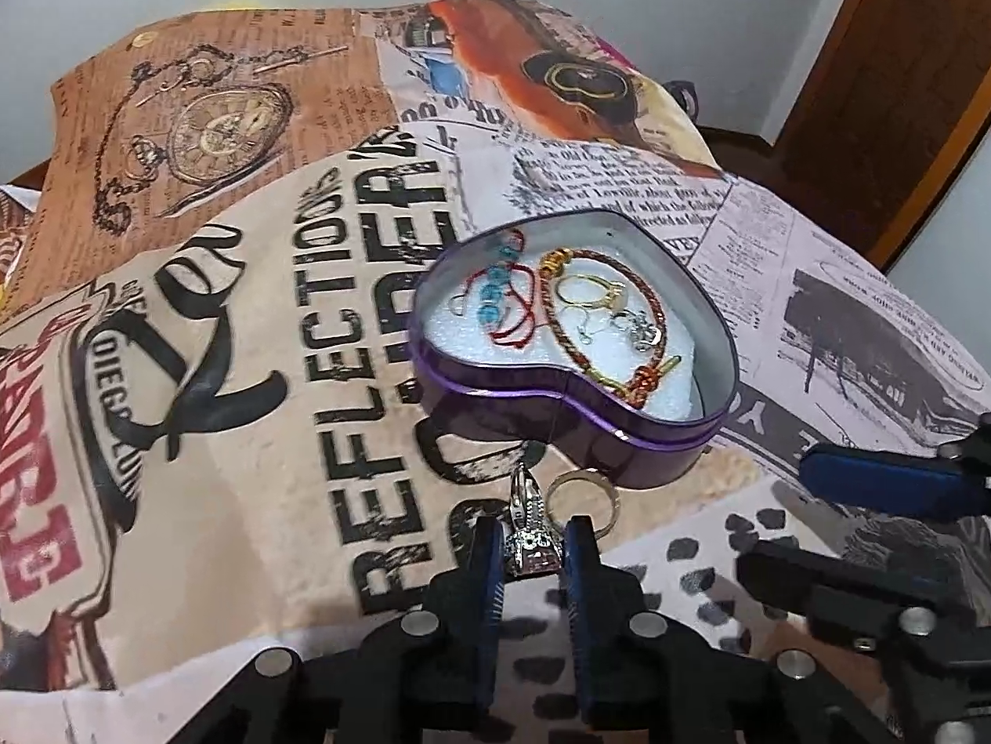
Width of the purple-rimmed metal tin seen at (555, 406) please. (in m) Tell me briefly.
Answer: 0.099 metres, roughly.
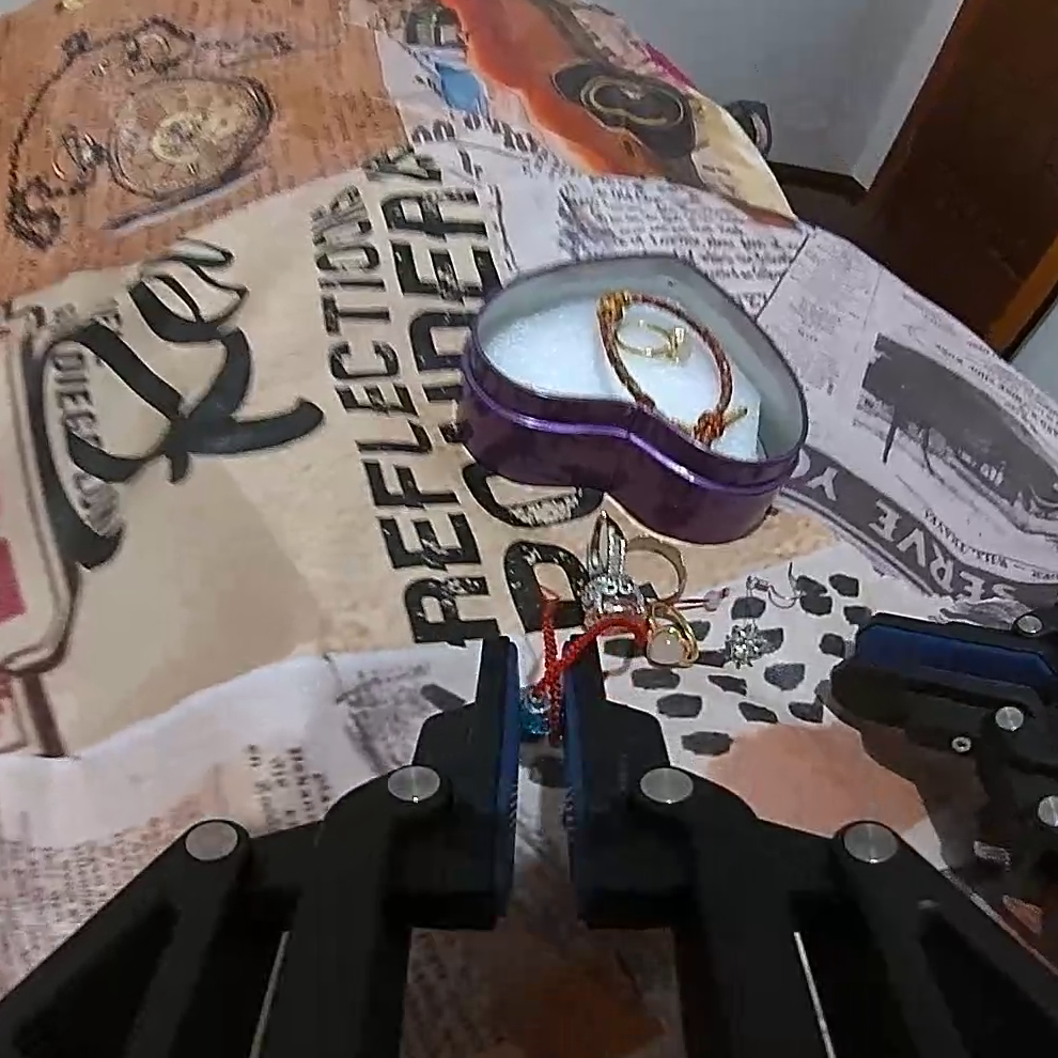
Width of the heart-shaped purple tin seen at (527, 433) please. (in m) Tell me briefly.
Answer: 0.099 metres, roughly.
